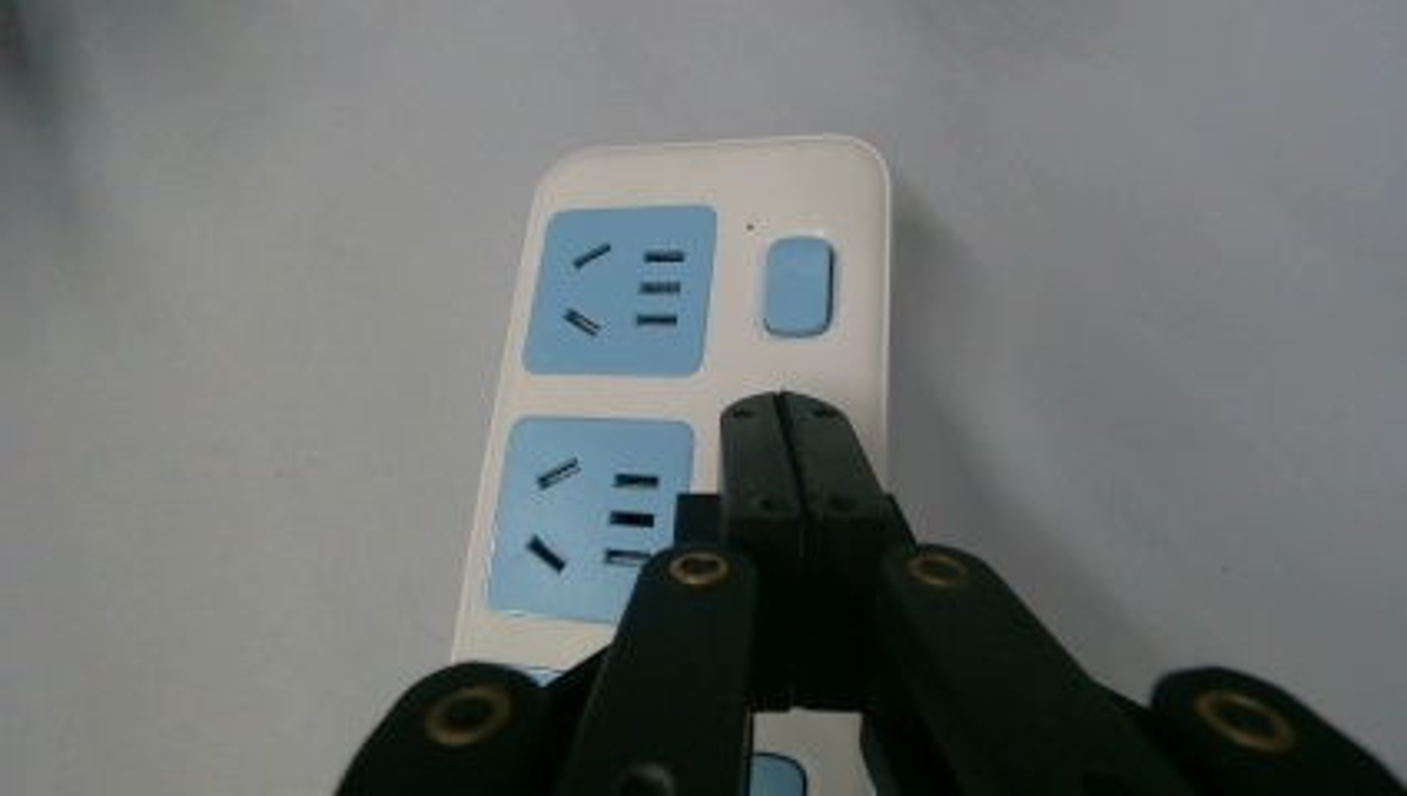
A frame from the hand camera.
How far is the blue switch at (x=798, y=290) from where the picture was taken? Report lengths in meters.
0.124 m or so.
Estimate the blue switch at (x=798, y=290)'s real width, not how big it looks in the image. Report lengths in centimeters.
Probably around 1.1 cm.
